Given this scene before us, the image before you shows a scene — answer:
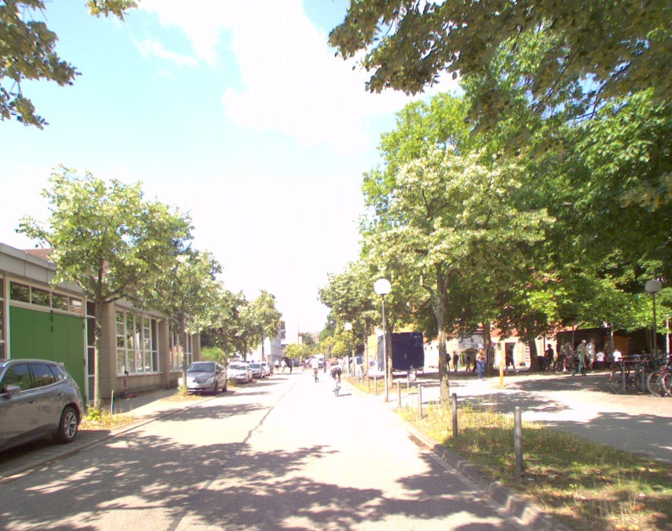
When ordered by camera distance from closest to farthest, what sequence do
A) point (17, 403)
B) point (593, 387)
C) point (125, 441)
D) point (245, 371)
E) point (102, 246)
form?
point (17, 403), point (125, 441), point (102, 246), point (593, 387), point (245, 371)

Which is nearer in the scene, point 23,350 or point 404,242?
point 404,242

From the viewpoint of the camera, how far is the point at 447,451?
703 centimetres

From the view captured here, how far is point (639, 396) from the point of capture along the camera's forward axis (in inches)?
506

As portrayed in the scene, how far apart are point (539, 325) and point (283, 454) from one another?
120ft

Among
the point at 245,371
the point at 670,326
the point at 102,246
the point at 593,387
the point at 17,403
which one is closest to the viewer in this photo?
the point at 17,403

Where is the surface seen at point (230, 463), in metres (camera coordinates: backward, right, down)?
(-6.59, -1.58, 2.87)

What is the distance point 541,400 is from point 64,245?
41.5ft

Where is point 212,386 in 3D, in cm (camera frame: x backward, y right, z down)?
(-2083, -568, 542)

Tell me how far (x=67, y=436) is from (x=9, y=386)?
1900 mm

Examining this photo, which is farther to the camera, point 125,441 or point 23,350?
point 23,350

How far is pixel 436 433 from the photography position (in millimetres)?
8576

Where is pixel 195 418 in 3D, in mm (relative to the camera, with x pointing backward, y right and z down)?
(-12479, -3928, 4168)

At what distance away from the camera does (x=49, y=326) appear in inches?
608

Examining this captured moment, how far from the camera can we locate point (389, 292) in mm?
18832

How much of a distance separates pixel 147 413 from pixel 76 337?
528 cm

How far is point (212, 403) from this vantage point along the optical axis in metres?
17.3

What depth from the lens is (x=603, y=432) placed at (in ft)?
25.9

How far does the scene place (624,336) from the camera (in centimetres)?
3517

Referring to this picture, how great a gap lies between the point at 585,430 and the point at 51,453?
9373mm

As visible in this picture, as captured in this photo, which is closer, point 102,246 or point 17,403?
point 17,403

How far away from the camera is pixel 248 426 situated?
10376 mm

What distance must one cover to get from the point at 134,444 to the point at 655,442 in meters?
8.78
